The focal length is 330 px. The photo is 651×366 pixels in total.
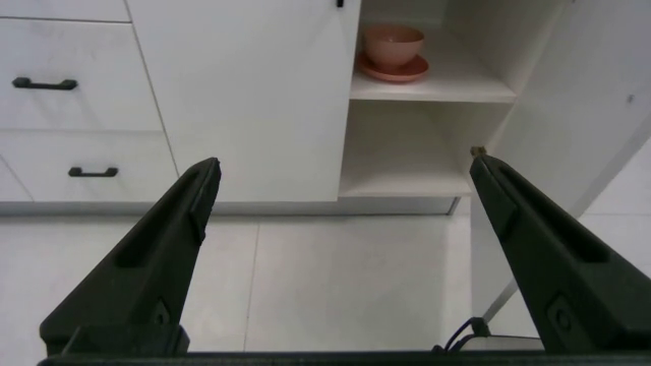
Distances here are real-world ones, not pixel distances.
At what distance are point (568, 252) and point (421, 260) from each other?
83.5cm

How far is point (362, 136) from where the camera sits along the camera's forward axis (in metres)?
1.032

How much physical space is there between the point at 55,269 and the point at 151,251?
956 millimetres

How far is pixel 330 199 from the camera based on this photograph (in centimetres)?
85.7

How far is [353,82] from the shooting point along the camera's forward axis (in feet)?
2.389

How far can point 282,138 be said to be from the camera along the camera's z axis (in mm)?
730

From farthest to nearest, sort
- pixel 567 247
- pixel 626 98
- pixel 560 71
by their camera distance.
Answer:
pixel 560 71
pixel 626 98
pixel 567 247

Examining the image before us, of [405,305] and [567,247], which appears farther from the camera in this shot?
[405,305]

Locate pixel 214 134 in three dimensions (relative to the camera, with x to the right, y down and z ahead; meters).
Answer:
(-0.236, -0.117, 0.711)

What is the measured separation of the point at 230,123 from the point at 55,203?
566mm

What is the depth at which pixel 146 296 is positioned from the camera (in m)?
0.073

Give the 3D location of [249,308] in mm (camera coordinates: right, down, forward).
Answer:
(-171, 271, 757)

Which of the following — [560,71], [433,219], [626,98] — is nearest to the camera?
[626,98]

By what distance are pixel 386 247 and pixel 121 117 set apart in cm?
68.9

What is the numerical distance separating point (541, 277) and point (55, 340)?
112mm

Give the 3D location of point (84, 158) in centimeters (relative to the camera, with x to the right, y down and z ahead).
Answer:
(-53.4, -7.0, 73.7)

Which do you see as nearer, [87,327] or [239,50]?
[87,327]

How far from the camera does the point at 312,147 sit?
75.2 centimetres

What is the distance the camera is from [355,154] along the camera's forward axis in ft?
3.223

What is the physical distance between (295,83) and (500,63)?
1.612 feet

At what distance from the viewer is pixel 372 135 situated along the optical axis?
3.406ft

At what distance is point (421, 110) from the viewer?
44.46 inches

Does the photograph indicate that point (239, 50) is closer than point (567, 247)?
No
